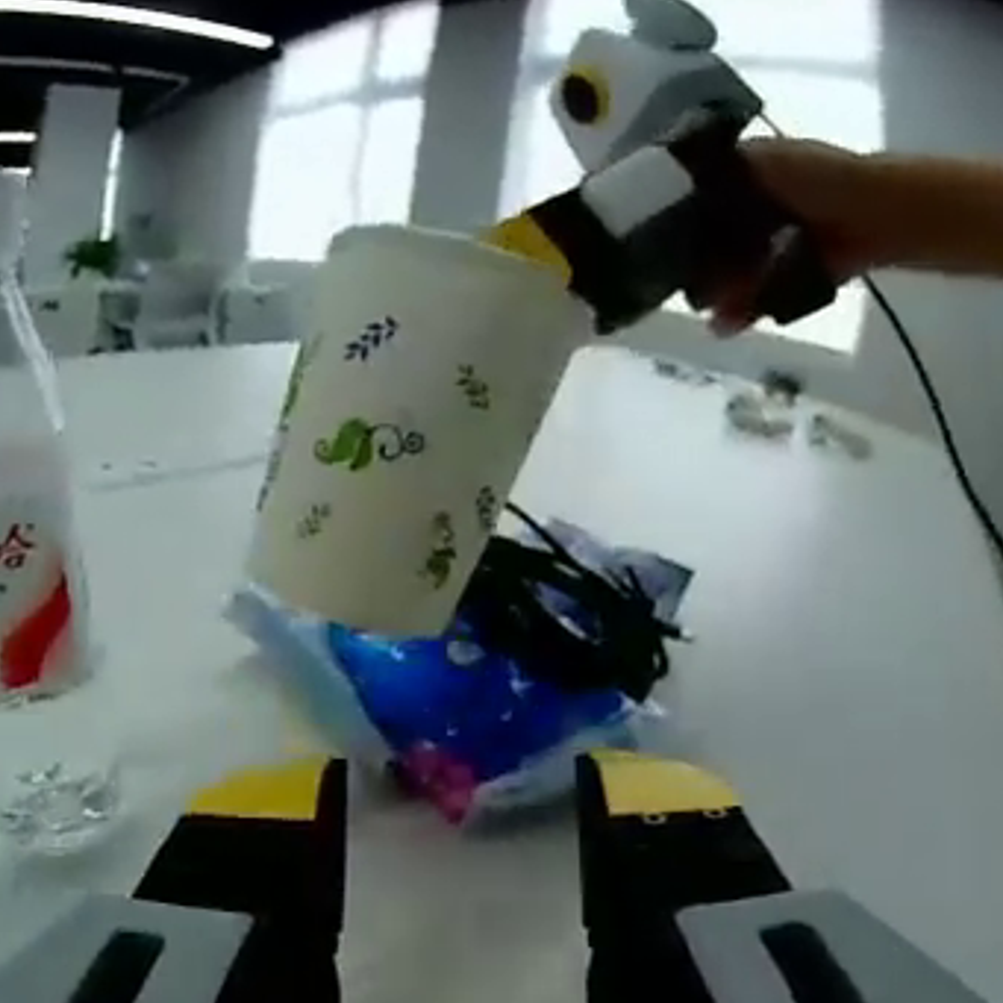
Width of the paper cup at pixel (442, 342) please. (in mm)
approx. 53 millimetres
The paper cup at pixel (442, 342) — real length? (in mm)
approx. 85 millimetres
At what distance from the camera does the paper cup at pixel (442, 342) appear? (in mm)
approx. 120 millimetres
